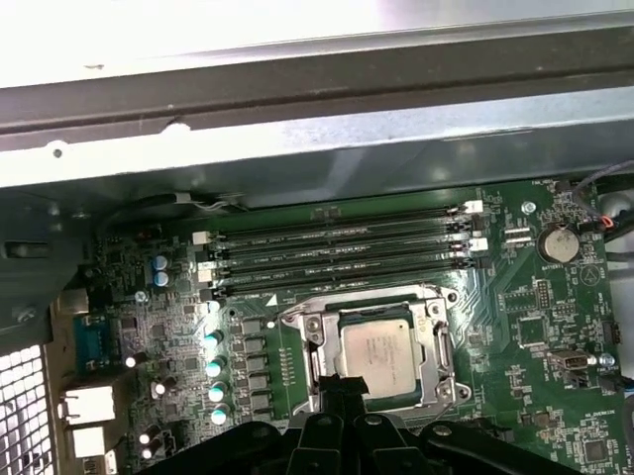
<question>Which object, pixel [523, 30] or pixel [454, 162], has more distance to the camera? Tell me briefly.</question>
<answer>Pixel [523, 30] is deeper.</answer>
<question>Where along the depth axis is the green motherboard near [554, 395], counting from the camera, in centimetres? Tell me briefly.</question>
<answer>That's 22.7 centimeters.</answer>
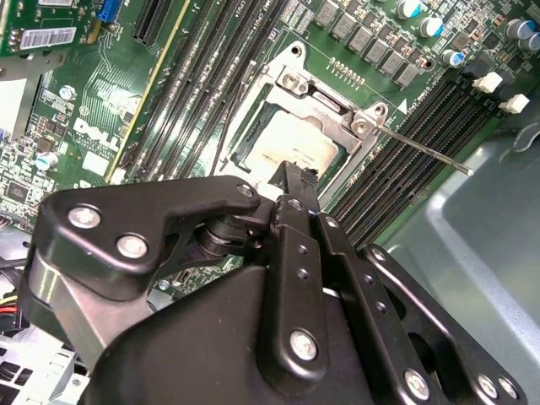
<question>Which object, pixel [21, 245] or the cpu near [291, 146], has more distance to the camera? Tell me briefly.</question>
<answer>Pixel [21, 245] is deeper.</answer>
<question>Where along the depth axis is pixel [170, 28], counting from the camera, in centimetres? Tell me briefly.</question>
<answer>That's 16.3 centimeters.</answer>
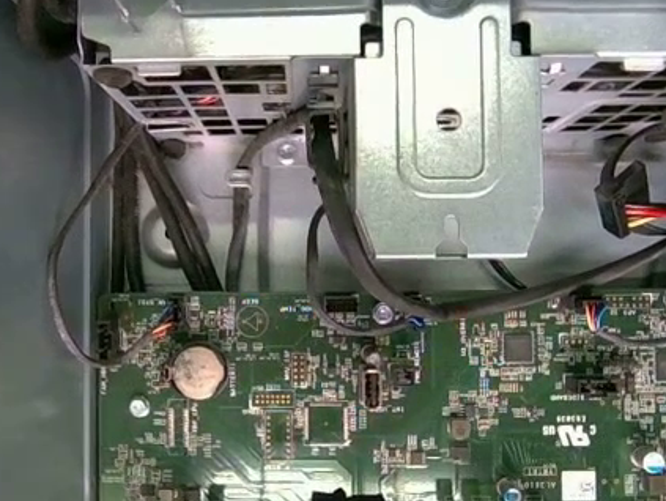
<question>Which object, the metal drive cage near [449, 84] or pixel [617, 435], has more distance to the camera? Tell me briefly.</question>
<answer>Pixel [617, 435] is deeper.</answer>
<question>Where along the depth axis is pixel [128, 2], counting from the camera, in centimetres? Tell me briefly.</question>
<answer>That's 11.2 centimeters.</answer>
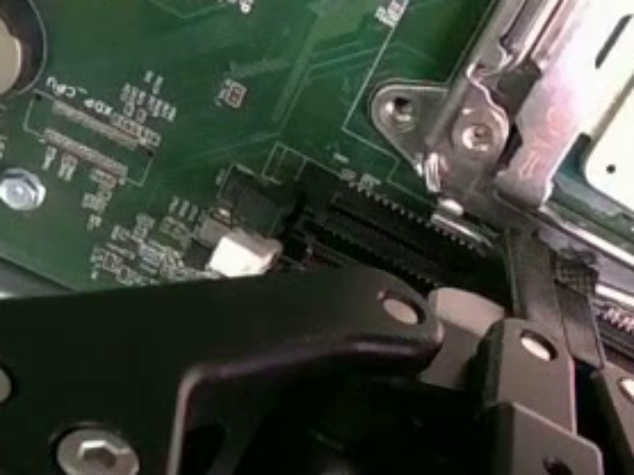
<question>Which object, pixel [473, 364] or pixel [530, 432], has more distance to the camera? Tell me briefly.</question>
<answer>Pixel [473, 364] is deeper.</answer>
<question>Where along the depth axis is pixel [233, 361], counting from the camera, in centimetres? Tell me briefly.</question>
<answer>That's 9.0 centimeters.</answer>
